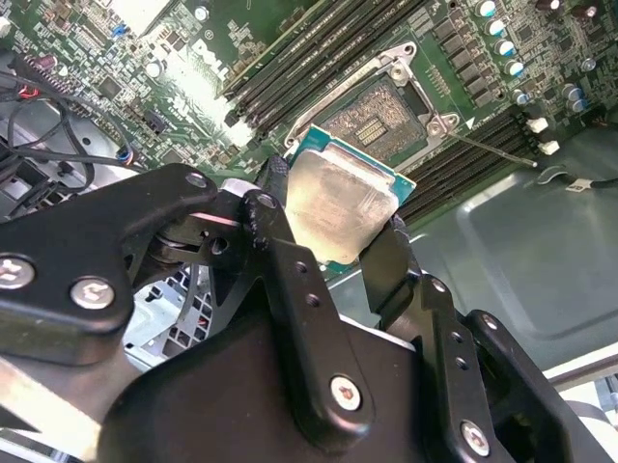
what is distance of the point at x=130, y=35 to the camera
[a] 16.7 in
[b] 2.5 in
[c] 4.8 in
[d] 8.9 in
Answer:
d
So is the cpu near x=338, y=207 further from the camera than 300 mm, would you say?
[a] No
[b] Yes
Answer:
a
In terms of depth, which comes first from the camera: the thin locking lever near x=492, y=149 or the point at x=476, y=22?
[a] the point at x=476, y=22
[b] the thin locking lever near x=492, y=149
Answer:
a
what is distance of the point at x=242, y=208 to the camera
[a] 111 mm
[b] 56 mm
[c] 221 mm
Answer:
a
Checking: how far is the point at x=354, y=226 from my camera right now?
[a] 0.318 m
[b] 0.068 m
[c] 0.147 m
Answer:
c
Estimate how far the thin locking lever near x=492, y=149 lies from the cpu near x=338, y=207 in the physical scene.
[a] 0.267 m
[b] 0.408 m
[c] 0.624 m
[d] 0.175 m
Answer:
d
